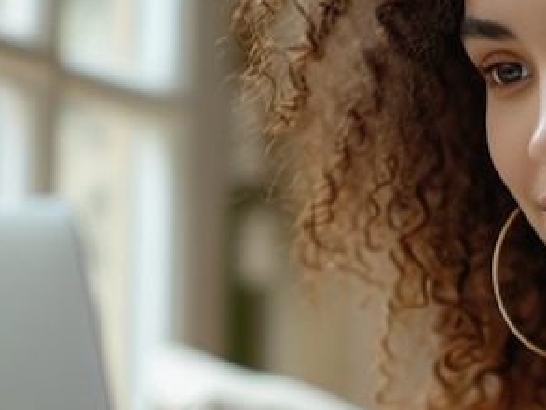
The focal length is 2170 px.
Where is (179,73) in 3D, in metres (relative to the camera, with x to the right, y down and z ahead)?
(-0.12, -0.16, 2.70)

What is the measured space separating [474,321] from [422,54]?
0.23m

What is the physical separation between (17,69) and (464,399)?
703 mm

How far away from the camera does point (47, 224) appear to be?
106 centimetres

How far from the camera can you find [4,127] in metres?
2.18

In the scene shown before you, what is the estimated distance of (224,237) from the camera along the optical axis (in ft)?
9.23

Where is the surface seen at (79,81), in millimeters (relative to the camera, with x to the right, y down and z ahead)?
(-209, -134, 2362)

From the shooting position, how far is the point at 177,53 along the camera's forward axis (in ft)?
8.84

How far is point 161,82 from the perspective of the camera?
2.67m

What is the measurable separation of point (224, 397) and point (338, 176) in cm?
44

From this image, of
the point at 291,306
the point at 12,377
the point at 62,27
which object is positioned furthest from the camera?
the point at 291,306

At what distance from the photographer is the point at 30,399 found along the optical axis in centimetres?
105

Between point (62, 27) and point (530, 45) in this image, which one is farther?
point (62, 27)

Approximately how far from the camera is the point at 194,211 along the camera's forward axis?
272 cm

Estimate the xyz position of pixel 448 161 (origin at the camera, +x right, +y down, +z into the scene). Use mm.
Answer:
(129, -32, 1600)

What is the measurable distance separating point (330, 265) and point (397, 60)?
20 cm

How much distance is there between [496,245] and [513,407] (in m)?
0.14

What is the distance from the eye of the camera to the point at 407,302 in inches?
66.1

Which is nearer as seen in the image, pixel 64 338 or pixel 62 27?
pixel 64 338

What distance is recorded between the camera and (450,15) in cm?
150

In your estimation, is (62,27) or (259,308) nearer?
(62,27)

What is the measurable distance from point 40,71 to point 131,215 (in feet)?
1.50

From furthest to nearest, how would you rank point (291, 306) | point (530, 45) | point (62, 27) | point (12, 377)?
point (291, 306)
point (62, 27)
point (530, 45)
point (12, 377)
